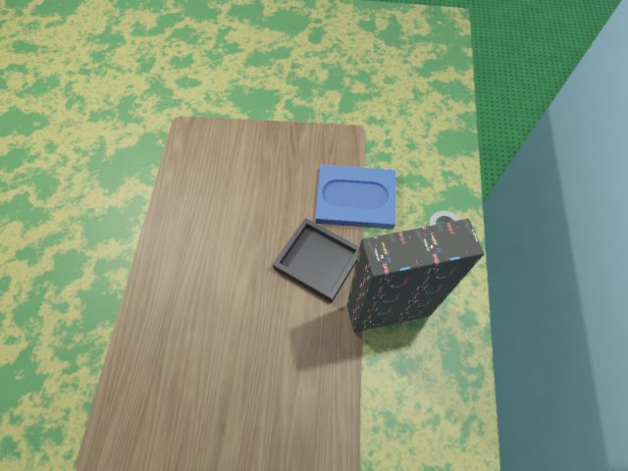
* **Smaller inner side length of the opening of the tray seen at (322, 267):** 8cm
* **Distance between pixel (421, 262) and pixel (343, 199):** 30cm
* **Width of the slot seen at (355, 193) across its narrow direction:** 5cm
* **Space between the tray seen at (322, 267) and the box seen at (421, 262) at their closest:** 2cm
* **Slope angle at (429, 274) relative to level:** 90°
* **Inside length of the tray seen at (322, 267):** 9cm
